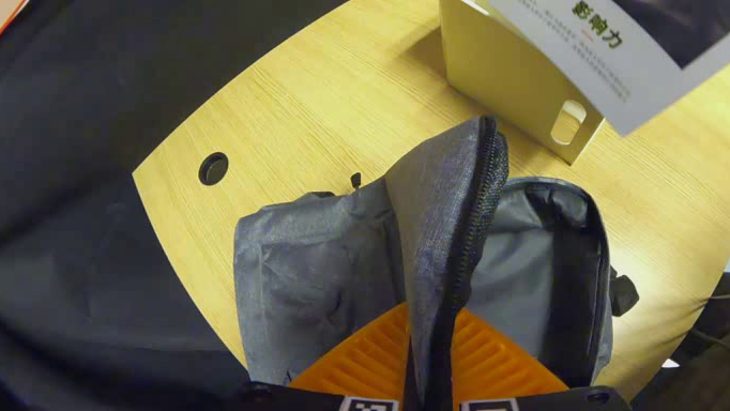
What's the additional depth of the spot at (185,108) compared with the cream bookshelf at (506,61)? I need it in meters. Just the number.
0.20
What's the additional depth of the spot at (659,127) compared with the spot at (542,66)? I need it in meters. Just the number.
0.07
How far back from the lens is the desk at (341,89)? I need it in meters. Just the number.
0.47
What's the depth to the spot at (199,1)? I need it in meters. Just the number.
0.34
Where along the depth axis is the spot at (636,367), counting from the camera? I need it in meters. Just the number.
0.26
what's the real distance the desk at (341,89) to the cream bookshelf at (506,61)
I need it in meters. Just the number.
0.25
